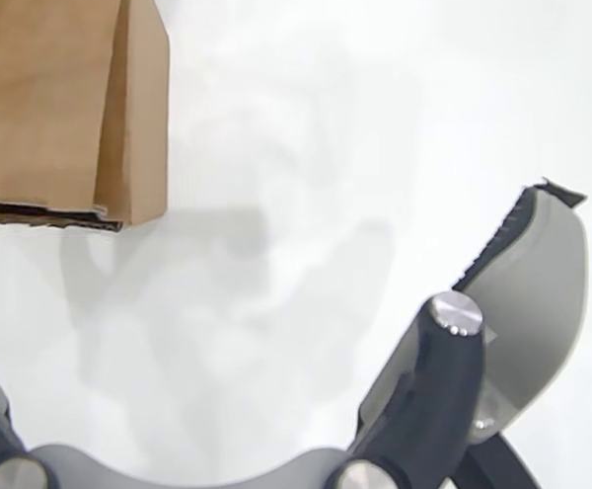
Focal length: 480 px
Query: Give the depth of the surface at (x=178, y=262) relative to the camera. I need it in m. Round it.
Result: Looks like 0.21 m.
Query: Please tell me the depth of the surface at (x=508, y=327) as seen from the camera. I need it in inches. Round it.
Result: Somewhere near 4 in.
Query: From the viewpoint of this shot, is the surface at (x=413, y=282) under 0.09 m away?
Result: no
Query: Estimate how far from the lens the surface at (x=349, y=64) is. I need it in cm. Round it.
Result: Maybe 21 cm.
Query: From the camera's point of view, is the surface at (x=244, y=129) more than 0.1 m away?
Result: yes
